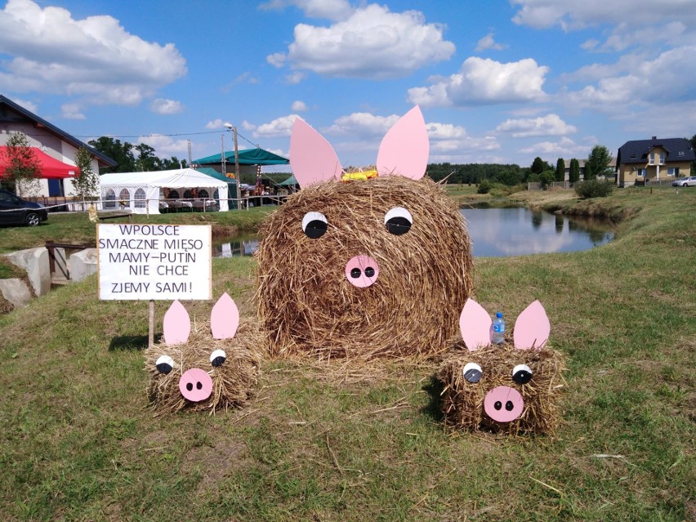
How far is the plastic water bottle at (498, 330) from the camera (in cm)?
386.1
